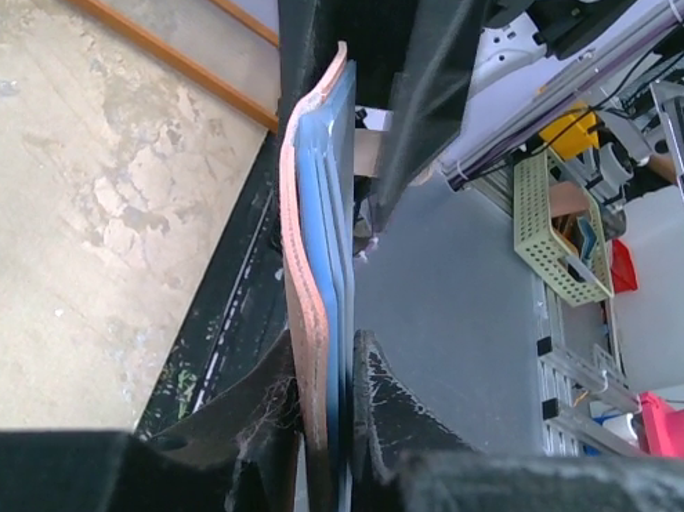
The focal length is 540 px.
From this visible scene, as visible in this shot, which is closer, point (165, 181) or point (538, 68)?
point (165, 181)

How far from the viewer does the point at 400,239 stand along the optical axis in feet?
2.586

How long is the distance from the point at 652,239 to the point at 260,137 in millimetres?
3337

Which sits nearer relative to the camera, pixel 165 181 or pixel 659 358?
pixel 165 181

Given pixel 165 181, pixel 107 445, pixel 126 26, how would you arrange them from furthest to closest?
pixel 126 26 > pixel 165 181 > pixel 107 445

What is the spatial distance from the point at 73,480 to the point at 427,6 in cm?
16.6

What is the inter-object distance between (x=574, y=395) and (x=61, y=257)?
0.802 m

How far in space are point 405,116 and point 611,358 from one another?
3.303 m

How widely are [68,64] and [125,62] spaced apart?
0.066 metres

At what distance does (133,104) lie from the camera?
0.602 m

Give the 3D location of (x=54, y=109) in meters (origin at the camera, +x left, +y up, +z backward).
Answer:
(0.284, 0.145, -0.536)

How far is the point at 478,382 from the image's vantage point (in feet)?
2.458

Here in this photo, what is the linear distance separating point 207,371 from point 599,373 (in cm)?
73.5

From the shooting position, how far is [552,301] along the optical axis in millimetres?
1003

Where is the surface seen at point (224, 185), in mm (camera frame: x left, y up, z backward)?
(136, 82, -631)

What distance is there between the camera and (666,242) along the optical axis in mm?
3220

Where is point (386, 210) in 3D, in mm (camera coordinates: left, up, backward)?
(-14, 14, -170)

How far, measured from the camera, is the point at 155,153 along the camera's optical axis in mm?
589

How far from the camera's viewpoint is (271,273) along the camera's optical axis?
2.000ft

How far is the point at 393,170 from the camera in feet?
0.545

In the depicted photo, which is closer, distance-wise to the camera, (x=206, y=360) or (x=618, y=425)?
(x=206, y=360)

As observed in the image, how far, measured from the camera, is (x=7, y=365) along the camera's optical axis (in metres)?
0.410

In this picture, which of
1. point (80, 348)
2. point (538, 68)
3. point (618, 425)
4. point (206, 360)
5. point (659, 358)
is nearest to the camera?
point (80, 348)
